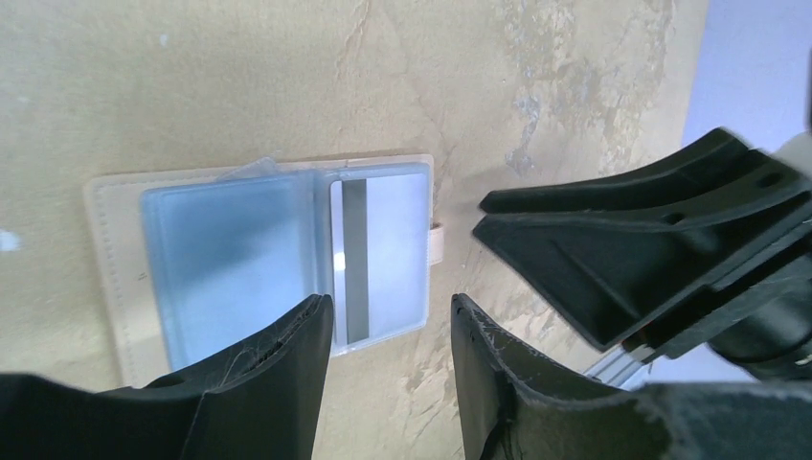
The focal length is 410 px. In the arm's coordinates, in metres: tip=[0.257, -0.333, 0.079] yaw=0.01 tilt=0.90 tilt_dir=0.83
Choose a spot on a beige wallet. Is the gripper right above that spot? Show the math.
Beige wallet: at (114, 192)
Spot straight below the gripper: (312, 266)
Offset right in the picture ≈ -0.071 m
Offset up in the picture ≈ 0.039 m
Picture right, in the arm's axes = (cos(yaw), sin(yaw)) = (cos(0.01), sin(0.01)) = (1.000, 0.010)
Picture up, in the arm's axes = (-sin(yaw), cos(yaw)) = (-0.010, 1.000)
Move = offset right × picture right + offset up × picture up = -0.071 × (1.000, 0.010) + 0.039 × (-0.010, 1.000) = (-0.071, 0.038) m
Target = tip + move = (0.257, -0.333) + (-0.071, 0.038) = (0.186, -0.295) m
Length of the move = √((-0.071)² + 0.038²) = 0.081 m
Lined up (within 0.02 m)? 0.081 ≥ 0.02, so no
